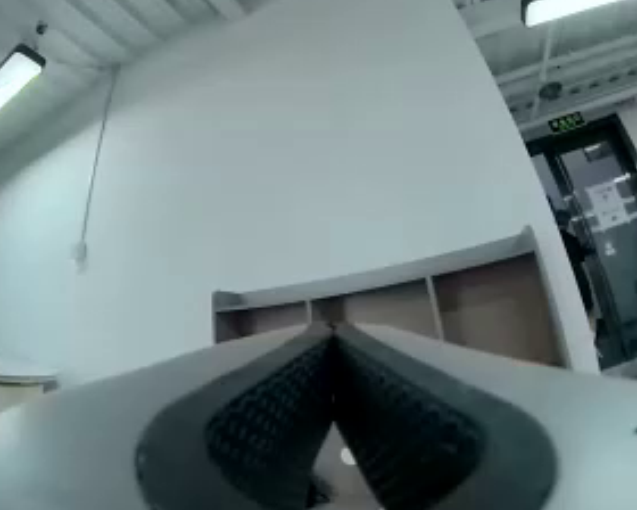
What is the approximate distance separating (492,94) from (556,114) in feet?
8.977

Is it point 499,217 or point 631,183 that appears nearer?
point 499,217

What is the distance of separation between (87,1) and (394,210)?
6.852 ft

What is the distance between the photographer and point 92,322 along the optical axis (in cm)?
153.7

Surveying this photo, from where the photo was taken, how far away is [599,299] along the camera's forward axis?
2.537 metres

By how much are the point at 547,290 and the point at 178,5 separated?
217.5cm

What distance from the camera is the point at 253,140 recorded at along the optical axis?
1.280 meters

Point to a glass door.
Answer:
[615,224]

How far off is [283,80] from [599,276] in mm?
3045

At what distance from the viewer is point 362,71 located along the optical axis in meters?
1.110

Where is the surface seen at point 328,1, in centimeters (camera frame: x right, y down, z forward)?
(4.1, -112.2, 124.8)

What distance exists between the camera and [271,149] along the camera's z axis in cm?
122.9

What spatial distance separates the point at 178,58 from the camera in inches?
65.30

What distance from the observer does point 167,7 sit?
1543 mm

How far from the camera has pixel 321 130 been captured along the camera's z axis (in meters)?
1.143

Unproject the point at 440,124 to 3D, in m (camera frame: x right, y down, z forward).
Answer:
(0.378, -0.387, 0.957)

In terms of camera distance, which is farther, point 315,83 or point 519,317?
point 315,83

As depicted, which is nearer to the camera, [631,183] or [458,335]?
[458,335]
